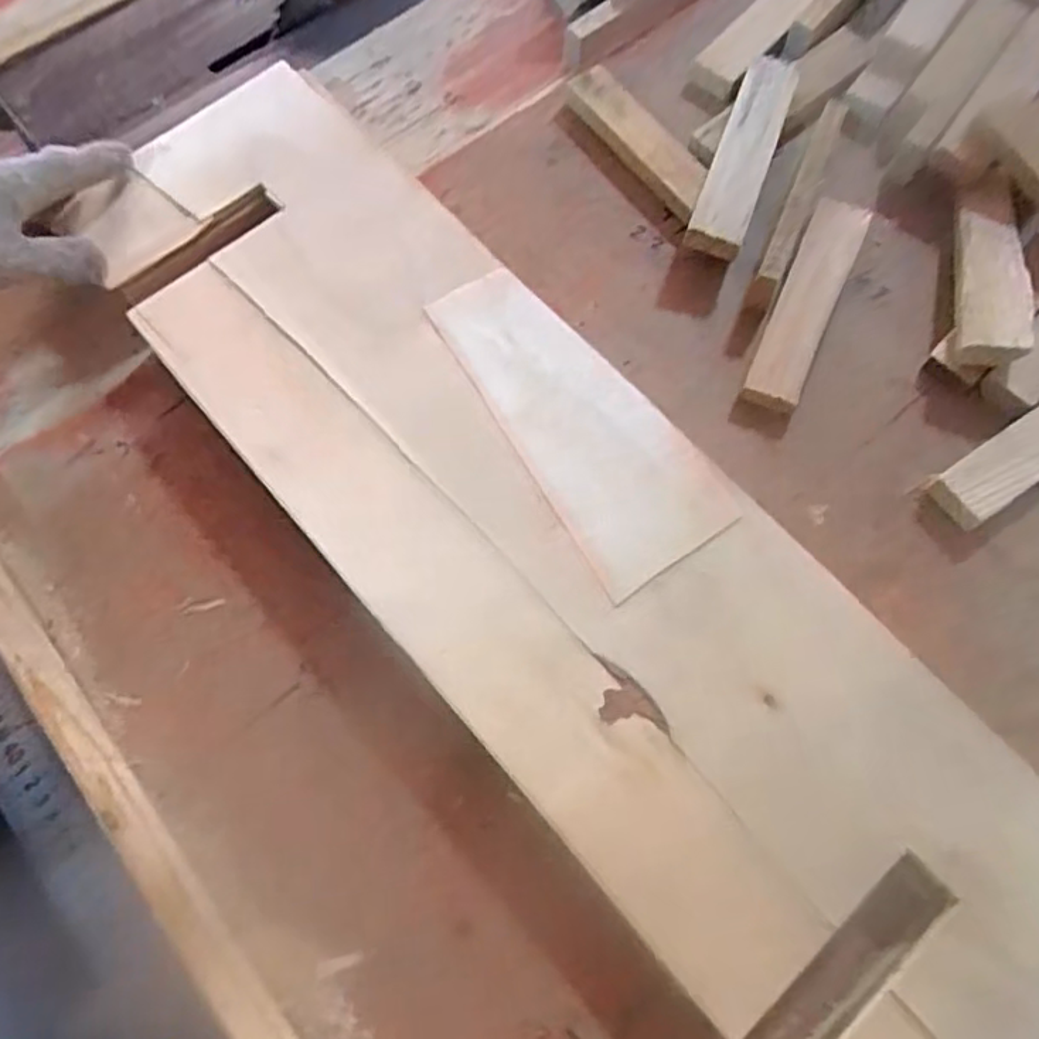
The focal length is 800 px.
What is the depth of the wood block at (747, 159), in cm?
53.5
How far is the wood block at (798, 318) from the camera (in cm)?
51.7
